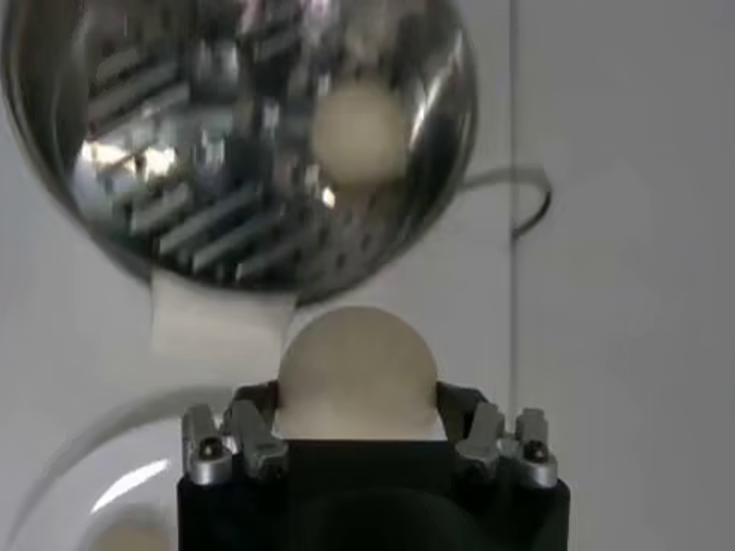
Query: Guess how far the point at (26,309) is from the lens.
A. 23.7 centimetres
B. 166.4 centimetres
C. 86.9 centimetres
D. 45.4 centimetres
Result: D
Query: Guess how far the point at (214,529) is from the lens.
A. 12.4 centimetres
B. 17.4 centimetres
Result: A
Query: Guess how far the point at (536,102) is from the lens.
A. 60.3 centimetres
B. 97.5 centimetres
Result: A
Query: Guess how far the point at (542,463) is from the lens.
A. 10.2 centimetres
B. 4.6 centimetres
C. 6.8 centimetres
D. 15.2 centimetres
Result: D
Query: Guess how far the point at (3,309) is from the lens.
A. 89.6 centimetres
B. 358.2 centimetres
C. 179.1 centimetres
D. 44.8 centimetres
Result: D
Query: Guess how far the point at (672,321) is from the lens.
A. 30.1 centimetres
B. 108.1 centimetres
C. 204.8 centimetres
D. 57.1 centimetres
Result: D
